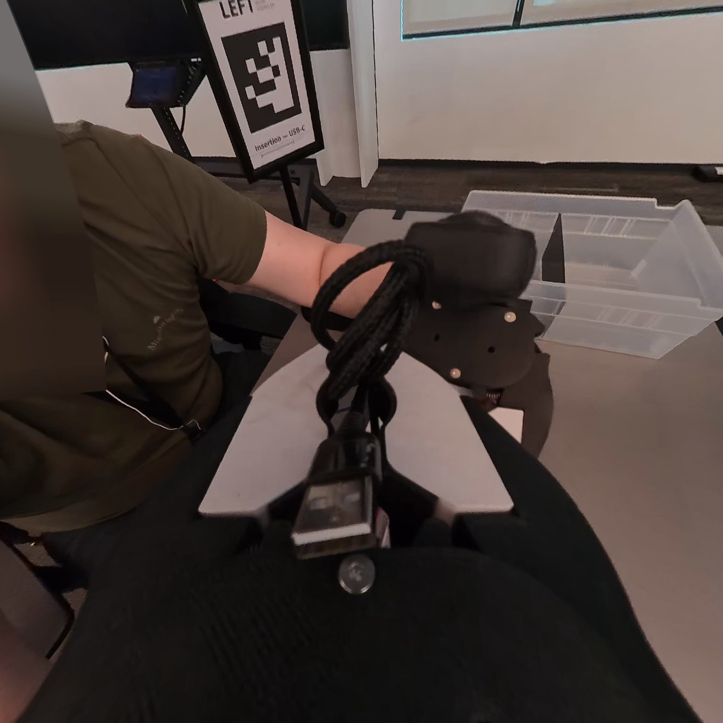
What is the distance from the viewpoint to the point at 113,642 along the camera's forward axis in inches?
1.79

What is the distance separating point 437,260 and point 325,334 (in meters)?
0.045

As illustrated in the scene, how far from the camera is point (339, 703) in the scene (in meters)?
0.038

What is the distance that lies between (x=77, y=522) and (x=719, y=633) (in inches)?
27.07

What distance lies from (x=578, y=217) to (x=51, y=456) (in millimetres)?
714

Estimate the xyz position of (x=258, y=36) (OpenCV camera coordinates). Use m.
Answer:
(-0.204, -0.646, 0.603)

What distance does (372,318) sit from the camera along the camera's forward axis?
0.282 feet

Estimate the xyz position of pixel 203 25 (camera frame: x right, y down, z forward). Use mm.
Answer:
(-281, -596, 538)

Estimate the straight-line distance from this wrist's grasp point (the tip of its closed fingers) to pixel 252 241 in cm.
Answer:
30.4

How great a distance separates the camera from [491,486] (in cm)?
6.8

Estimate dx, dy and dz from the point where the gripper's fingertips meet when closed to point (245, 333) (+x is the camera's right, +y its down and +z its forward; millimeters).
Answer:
(-245, -54, 499)

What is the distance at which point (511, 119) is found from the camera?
2167 mm

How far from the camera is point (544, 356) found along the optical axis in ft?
0.531

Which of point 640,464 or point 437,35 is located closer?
point 640,464

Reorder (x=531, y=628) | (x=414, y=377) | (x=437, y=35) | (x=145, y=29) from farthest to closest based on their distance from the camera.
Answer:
(x=437, y=35), (x=145, y=29), (x=414, y=377), (x=531, y=628)

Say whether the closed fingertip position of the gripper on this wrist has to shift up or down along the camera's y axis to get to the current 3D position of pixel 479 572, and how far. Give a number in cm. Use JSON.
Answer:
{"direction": "down", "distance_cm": 4.2}

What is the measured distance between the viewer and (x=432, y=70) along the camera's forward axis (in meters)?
2.088

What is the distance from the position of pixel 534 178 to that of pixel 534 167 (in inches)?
7.39

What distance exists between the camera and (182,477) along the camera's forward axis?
2.78 inches

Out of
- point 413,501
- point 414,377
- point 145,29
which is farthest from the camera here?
point 145,29

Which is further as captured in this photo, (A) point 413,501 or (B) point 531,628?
(A) point 413,501

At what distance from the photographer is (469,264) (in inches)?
3.87

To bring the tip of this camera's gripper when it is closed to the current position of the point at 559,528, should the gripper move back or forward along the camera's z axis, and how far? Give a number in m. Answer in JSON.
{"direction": "back", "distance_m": 0.085}

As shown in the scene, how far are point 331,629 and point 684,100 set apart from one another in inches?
124.81

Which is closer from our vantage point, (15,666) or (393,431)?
(393,431)

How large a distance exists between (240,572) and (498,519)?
0.162ft

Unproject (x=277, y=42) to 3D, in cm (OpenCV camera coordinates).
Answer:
(-17.5, -66.2, 63.0)
